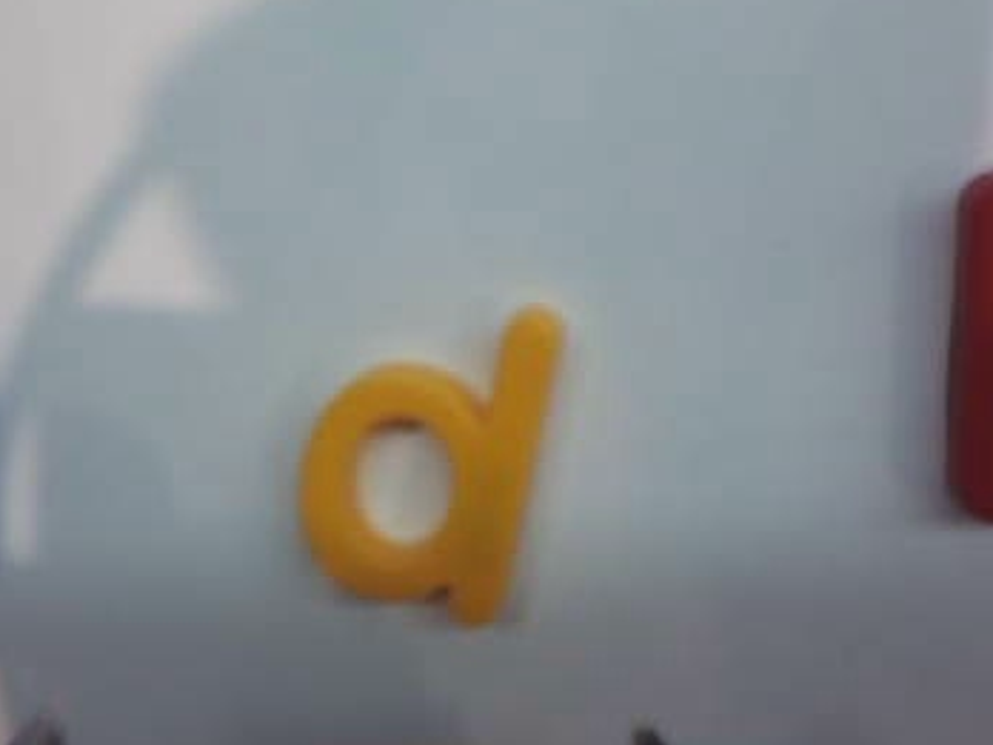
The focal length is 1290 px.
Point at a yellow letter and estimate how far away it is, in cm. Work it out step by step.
Location: (463, 558)
Opposite edges: (317, 425), (532, 471)
Size in pixels = √((532 - 317)² + (471 - 425)²) = 220 px
Real size ≈ 2.2 cm
Depth = focal length × real size / size in pixels = 1290 × 2.2 / 220 = 12.9 cm
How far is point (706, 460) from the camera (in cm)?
12.9
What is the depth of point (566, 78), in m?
0.13
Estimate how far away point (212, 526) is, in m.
0.14
